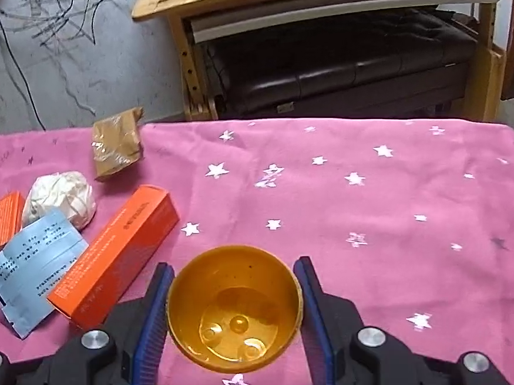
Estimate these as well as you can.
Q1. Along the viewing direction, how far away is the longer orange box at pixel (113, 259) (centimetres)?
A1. 17.6 centimetres

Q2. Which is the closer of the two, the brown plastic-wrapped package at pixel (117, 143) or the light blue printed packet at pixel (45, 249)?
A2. the light blue printed packet

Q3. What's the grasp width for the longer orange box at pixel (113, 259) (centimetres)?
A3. 3.0 centimetres

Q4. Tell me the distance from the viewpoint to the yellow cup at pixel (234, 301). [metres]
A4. 0.114 metres

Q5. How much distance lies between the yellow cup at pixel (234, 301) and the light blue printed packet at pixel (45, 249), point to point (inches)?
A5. 5.4 inches

